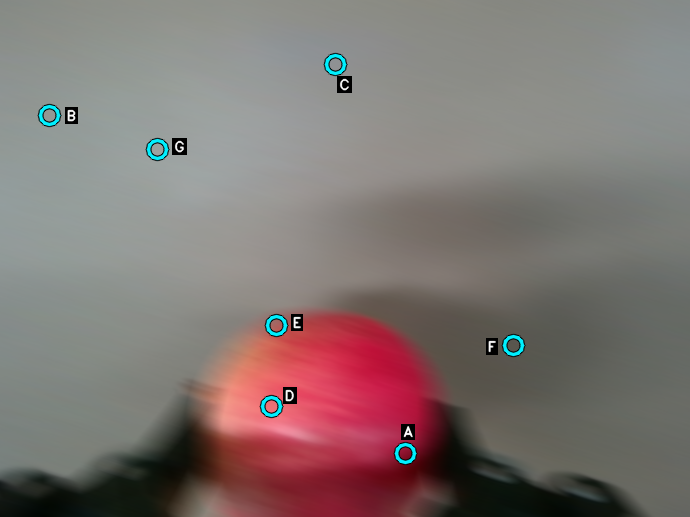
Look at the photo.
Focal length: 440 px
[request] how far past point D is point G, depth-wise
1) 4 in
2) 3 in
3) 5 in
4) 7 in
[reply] 1)
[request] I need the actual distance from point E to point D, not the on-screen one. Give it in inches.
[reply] 1 in
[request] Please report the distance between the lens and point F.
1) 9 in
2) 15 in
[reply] 1)
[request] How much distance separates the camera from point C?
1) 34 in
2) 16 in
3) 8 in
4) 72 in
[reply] 3)
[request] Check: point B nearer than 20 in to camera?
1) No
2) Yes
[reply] 2)
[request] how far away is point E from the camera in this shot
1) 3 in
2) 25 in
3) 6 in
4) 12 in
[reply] 3)
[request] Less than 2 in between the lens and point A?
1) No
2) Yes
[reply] 1)
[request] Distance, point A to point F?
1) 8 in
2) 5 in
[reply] 2)
